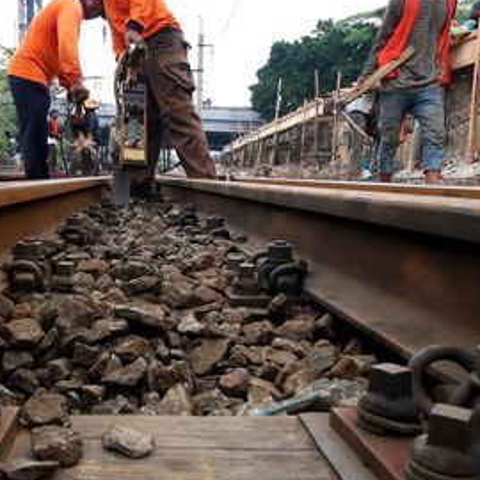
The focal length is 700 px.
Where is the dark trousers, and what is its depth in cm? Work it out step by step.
Location: (173, 109)
Edge pixels: (162, 31), (189, 176)
Apparent size = √((189 - 162)² + (176 - 31)²) = 147 px
Physical size ≈ 83.1 cm
Depth = focal length · physical size / apparent size = 700 · 83.1 / 147 = 395.7 cm
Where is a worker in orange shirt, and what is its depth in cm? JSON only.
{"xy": [157, 38], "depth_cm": 390.9}
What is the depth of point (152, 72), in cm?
394.0
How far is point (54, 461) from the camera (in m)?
1.227
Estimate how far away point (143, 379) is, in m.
1.518
